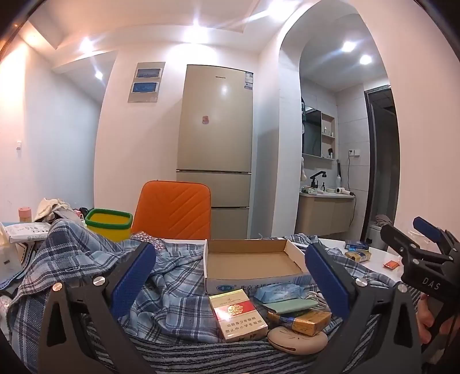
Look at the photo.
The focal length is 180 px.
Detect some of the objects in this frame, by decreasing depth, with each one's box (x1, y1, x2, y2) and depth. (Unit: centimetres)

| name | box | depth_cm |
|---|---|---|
| beige refrigerator | [177, 65, 253, 239] | 117.2 |
| orange chair | [132, 181, 211, 240] | 75.0 |
| open cardboard box | [204, 239, 310, 295] | 41.2 |
| gold box | [344, 250, 371, 263] | 39.2 |
| yellow green plastic basket | [85, 209, 133, 242] | 37.6 |
| blue tissue pack | [254, 283, 301, 304] | 26.5 |
| gold box | [209, 289, 268, 342] | 18.5 |
| gold box | [268, 310, 331, 337] | 16.0 |

